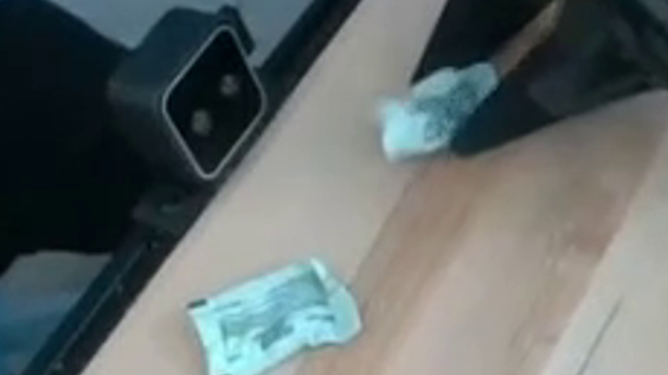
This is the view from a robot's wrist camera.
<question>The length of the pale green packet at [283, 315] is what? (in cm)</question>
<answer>About 5.2 centimetres.</answer>
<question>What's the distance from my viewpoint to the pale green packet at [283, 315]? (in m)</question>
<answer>It's 0.316 metres away.</answer>
